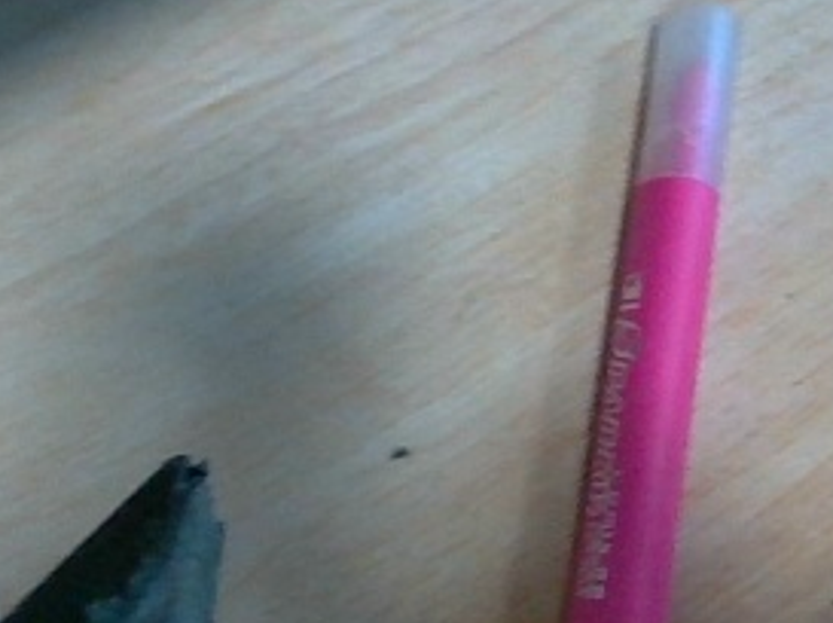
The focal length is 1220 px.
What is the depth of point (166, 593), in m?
0.085
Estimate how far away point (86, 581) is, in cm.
8.2
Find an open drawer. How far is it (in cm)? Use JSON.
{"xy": [215, 224], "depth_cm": 22.5}
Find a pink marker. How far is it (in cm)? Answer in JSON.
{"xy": [639, 404], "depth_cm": 20.5}
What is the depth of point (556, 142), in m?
0.231
